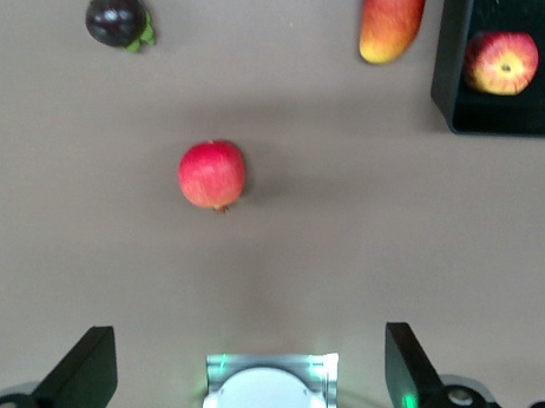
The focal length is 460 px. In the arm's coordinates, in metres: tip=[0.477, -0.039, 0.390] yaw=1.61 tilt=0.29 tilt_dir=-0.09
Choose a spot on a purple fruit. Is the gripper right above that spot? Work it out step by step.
Purple fruit: at (117, 17)
Going straight down, the gripper lands at: (284, 90)
Gap right in the image: about -0.164 m
Gap up in the image: about 0.088 m
Image right, in the arm's axes = (cos(yaw), sin(yaw)) = (cos(1.61), sin(1.61)) = (-0.039, 0.999)
Image up, in the arm's axes = (-sin(yaw), cos(yaw)) = (-0.999, -0.039)
Move = gap right * image right + gap up * image up = -0.164 * (-0.039, 0.999) + 0.088 * (-0.999, -0.039) = (-0.082, -0.167) m
Target = tip + move = (0.477, -0.039) + (-0.082, -0.167) = (0.395, -0.206) m
Distance to move = sqrt((-0.082)^2 + (-0.167)^2) = 0.186 m
Lined up (within 0.02 m)? 0.186 >= 0.02, so no
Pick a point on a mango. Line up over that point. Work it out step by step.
Mango: at (394, 1)
Going straight down, the gripper lands at: (284, 90)
Gap right in the image: about 0.110 m
Gap up in the image: about 0.098 m
Image right, in the arm's axes = (cos(yaw), sin(yaw)) = (cos(1.61), sin(1.61)) = (-0.039, 0.999)
Image up, in the arm's axes = (-sin(yaw), cos(yaw)) = (-0.999, -0.039)
Move = gap right * image right + gap up * image up = 0.110 * (-0.039, 0.999) + 0.098 * (-0.999, -0.039) = (-0.102, 0.106) m
Target = tip + move = (0.477, -0.039) + (-0.102, 0.106) = (0.375, 0.067) m
Distance to move = sqrt((-0.102)^2 + 0.106^2) = 0.147 m
Lined up to begin with (within 0.02 m)? 0.147 >= 0.02, so no
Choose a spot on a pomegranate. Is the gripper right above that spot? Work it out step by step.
Pomegranate: at (212, 172)
Going straight down, the gripper lands at: (284, 90)
Gap right in the image: about -0.078 m
Gap up in the image: about -0.076 m
Image right, in the arm's axes = (cos(yaw), sin(yaw)) = (cos(1.61), sin(1.61)) = (-0.039, 0.999)
Image up, in the arm's axes = (-sin(yaw), cos(yaw)) = (-0.999, -0.039)
Move = gap right * image right + gap up * image up = -0.078 * (-0.039, 0.999) + (-0.076) * (-0.999, -0.039) = (0.079, -0.075) m
Target = tip + move = (0.477, -0.039) + (0.079, -0.075) = (0.556, -0.114) m
Distance to move = sqrt(0.079^2 + (-0.075)^2) = 0.109 m
Lined up (within 0.02 m)? 0.109 >= 0.02, so no
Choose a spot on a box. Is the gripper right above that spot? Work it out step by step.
Box: at (455, 52)
Going straight down, the gripper lands at: (284, 90)
Gap right in the image: about 0.166 m
Gap up in the image: about 0.052 m
Image right, in the arm's axes = (cos(yaw), sin(yaw)) = (cos(1.61), sin(1.61)) = (-0.039, 0.999)
Image up, in the arm's axes = (-sin(yaw), cos(yaw)) = (-0.999, -0.039)
Move = gap right * image right + gap up * image up = 0.166 * (-0.039, 0.999) + 0.052 * (-0.999, -0.039) = (-0.058, 0.164) m
Target = tip + move = (0.477, -0.039) + (-0.058, 0.164) = (0.419, 0.125) m
Distance to move = sqrt((-0.058)^2 + 0.164^2) = 0.174 m
Lined up (within 0.02 m)? 0.174 >= 0.02, so no
